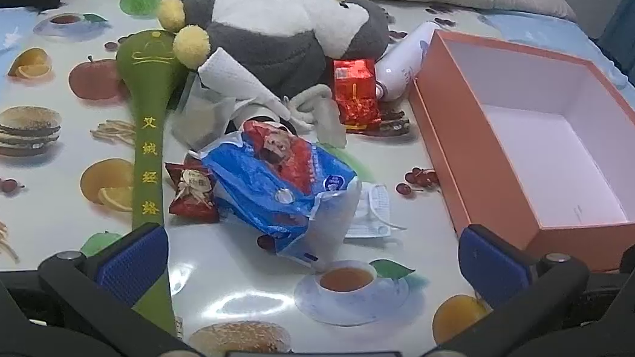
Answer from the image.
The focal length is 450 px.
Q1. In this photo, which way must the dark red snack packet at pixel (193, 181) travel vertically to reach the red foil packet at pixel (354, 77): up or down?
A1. Up.

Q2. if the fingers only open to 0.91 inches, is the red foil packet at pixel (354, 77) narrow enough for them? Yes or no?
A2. No.

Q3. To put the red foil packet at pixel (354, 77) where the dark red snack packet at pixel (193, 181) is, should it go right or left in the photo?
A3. Left.

